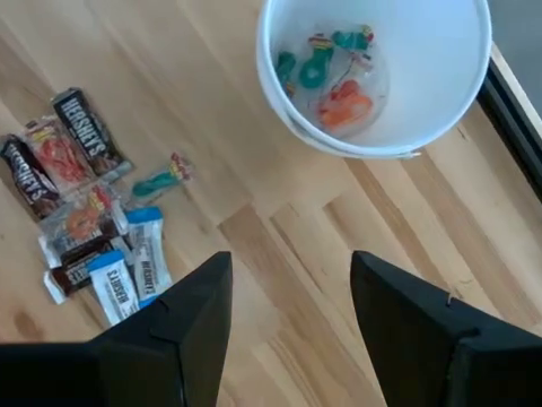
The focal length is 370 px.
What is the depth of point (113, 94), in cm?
32.9
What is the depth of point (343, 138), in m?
0.313
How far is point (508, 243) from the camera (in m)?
0.365
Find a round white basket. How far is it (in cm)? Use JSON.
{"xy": [377, 69], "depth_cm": 33.2}
